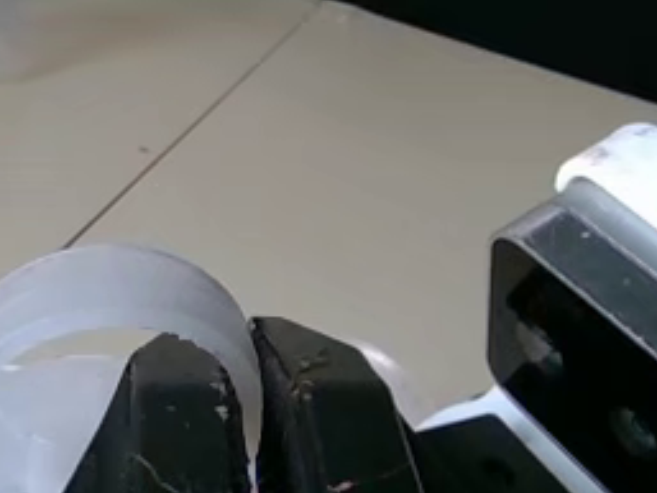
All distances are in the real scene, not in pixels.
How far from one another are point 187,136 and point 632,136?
0.429 m

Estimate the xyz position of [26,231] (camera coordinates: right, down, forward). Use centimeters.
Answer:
(-13.6, -0.7, 44.3)

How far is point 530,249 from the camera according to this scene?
14.9 cm

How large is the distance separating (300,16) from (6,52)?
0.937 ft

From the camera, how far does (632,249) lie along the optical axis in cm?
14.4

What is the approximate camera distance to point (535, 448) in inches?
7.21

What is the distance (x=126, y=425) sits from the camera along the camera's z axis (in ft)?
0.240

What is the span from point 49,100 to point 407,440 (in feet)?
1.674

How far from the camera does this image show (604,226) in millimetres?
147

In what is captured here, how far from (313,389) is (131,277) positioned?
30 mm

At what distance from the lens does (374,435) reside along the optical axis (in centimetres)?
7.6

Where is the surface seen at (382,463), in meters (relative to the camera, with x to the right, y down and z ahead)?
(0.004, 0.016, 0.073)

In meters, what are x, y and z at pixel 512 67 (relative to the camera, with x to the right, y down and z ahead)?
(0.138, -0.138, 0.821)

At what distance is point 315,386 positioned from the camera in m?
0.081

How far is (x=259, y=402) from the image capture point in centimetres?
8.9

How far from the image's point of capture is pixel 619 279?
0.142m
